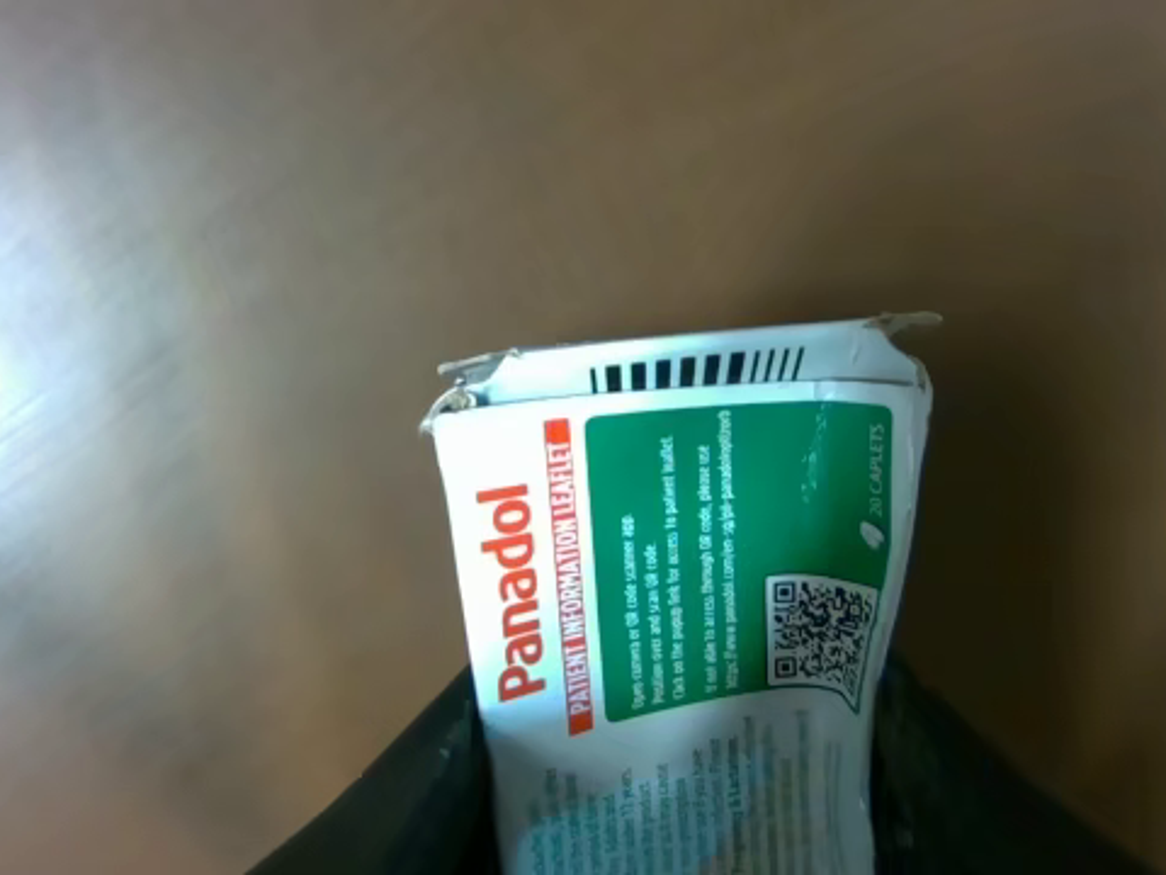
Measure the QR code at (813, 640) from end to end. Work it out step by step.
Physical size ≈ 1.1 cm
Endpoints: (805, 683), (826, 579)
Size in pixels = √((826 - 805)² + (683 - 579)²) = 106 px
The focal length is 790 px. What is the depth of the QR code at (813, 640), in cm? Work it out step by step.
Depth = focal length × physical size / size in pixels = 790 × 1.1 / 106 = 8.2 cm
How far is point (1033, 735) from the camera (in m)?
0.137
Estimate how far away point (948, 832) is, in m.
0.066
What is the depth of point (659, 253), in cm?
11.1
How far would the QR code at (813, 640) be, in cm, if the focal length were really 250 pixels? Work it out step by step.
Depth = focal length × physical size / size in pixels = 250 × 1.1 / 106 = 2.6 cm
